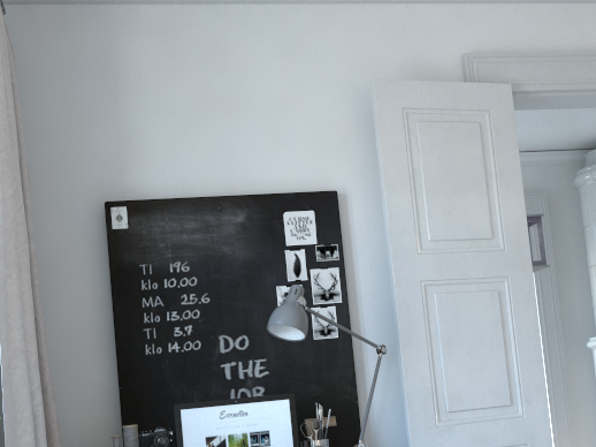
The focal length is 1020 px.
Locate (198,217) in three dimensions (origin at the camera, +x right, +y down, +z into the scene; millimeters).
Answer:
(-402, -22, 4215)

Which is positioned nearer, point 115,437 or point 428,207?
point 115,437

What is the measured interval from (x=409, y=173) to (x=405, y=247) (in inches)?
12.4

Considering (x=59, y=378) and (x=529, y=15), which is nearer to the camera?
(x=59, y=378)

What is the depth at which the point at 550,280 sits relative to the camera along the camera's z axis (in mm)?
7626

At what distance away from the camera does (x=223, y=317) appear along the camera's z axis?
4.15m

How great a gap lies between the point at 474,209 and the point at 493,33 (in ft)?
2.81

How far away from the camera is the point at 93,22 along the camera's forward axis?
4.37 metres

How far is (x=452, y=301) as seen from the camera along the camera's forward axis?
4.23 metres

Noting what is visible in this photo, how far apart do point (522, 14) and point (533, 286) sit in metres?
1.26

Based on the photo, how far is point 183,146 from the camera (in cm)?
432

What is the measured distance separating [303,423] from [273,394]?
0.56 feet

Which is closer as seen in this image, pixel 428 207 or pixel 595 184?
pixel 428 207

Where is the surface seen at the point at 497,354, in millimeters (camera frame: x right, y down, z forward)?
(844, 550, 4241)

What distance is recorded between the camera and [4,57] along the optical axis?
3.61 meters

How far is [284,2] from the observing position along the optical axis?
4.51m

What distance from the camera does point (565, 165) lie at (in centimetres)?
790

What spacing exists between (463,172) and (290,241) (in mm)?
803

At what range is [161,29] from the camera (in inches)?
174

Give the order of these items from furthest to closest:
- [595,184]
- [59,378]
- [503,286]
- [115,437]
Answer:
[595,184], [503,286], [59,378], [115,437]

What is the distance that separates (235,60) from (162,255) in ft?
2.96

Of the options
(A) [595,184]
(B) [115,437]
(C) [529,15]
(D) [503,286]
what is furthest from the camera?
(A) [595,184]

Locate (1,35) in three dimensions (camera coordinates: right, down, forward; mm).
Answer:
(-1023, -646, 3716)
